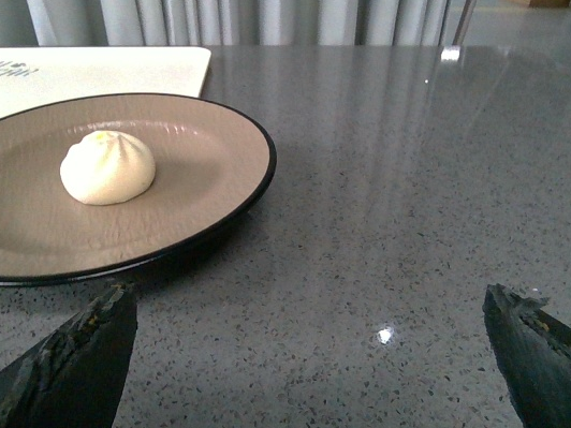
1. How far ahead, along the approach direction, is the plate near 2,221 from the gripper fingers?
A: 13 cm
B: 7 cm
A
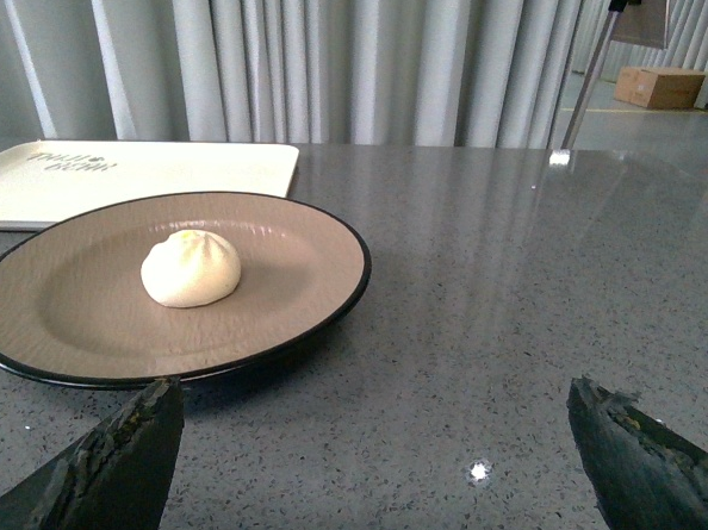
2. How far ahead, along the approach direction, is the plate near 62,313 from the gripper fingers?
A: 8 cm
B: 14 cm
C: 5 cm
B
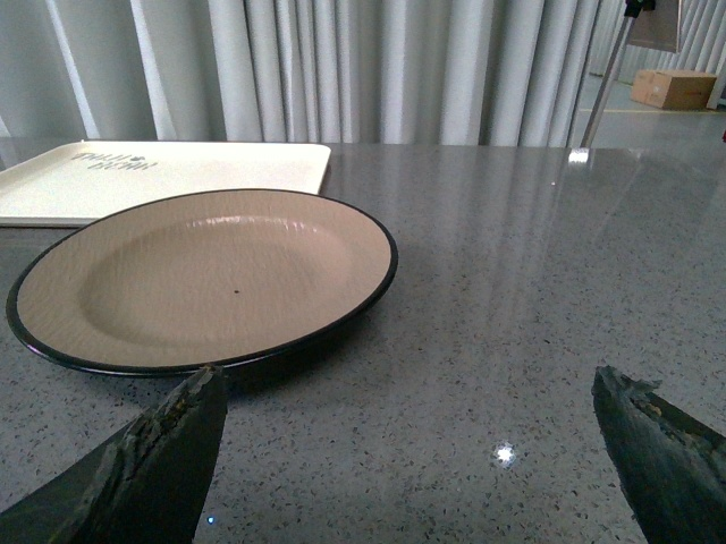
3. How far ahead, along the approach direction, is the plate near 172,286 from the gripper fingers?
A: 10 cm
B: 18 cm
B
